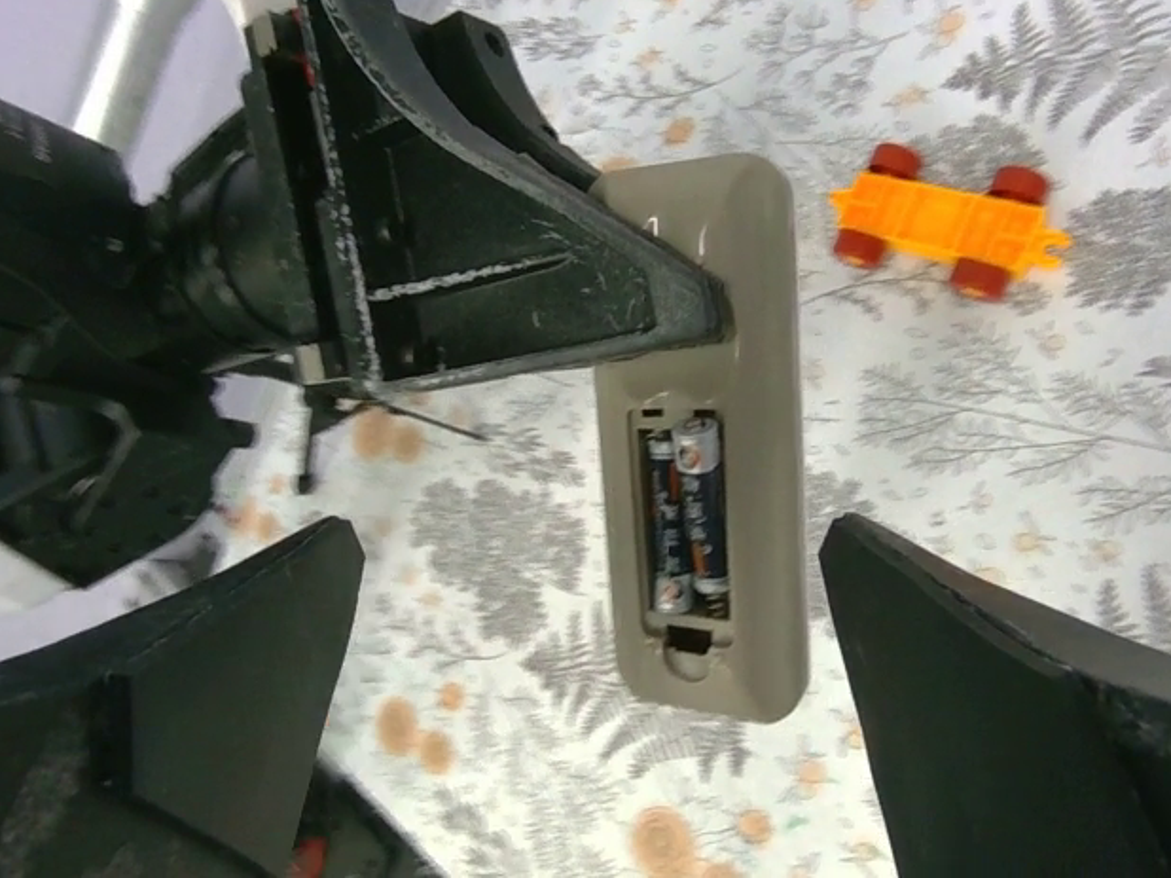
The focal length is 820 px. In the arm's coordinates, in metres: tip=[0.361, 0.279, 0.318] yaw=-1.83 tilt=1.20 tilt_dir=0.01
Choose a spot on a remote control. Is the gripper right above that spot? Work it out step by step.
Remote control: at (730, 270)
Where the gripper would land: (711, 553)
Gap right in the picture ≈ 0.018 m
Gap up in the picture ≈ 0.057 m
Picture right, in the arm's axes = (cos(yaw), sin(yaw)) = (cos(-1.83), sin(-1.83)) = (-0.256, -0.967)
Picture up, in the arm's axes = (-sin(yaw), cos(yaw)) = (0.967, -0.256)
Move = gap right * picture right + gap up * picture up = 0.018 * (-0.256, -0.967) + 0.057 * (0.967, -0.256) = (0.051, -0.032) m
Target = tip + move = (0.361, 0.279) + (0.051, -0.032) = (0.412, 0.247) m
Length of the move = sqrt(0.051^2 + (-0.032)^2) = 0.060 m
Lined up (within 0.02 m)? 0.060 >= 0.02, so no
